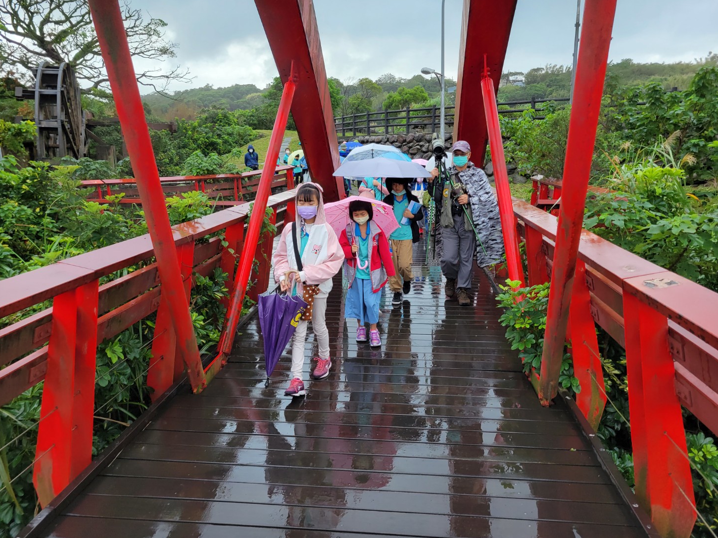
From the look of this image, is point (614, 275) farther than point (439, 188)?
No

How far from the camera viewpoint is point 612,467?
2279 millimetres

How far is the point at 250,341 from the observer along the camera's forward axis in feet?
13.6

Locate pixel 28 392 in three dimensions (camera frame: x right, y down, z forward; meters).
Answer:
(-1.65, 0.62, 2.52)

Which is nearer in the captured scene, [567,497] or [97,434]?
[567,497]

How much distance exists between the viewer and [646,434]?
1927mm

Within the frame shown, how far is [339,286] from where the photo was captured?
6.10m

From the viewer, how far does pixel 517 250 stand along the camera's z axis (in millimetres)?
3932

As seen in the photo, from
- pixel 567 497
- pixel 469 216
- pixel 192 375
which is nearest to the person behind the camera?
pixel 567 497

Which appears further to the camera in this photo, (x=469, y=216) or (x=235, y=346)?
(x=469, y=216)

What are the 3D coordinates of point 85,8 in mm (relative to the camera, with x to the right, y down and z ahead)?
(-10175, -9687, 18792)

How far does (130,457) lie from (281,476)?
78 centimetres

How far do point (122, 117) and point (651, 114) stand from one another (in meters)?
8.28

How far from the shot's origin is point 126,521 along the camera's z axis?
2.06 meters

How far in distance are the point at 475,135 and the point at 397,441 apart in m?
4.78

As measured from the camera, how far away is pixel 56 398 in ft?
6.97

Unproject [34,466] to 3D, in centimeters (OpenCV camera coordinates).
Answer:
(-137, 83, 213)

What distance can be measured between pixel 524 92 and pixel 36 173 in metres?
52.7

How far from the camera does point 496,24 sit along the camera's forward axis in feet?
15.5

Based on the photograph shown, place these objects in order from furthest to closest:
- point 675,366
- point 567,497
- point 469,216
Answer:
point 469,216 → point 567,497 → point 675,366

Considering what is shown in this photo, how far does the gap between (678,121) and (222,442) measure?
26.7 feet

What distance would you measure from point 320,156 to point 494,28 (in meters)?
2.64

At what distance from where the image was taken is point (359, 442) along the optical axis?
8.76 ft
